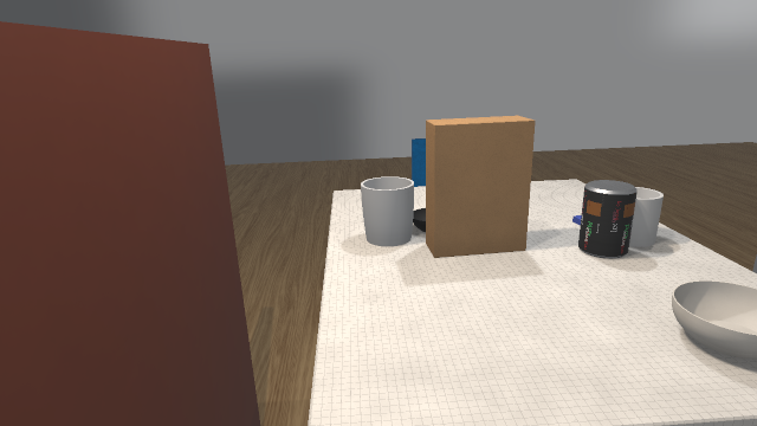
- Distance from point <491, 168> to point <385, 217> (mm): 191
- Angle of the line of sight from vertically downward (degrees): 72
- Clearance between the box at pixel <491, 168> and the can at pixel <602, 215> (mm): 86
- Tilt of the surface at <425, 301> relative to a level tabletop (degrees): 0
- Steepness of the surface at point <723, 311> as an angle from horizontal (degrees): 44
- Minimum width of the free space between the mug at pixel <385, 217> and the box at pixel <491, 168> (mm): 24
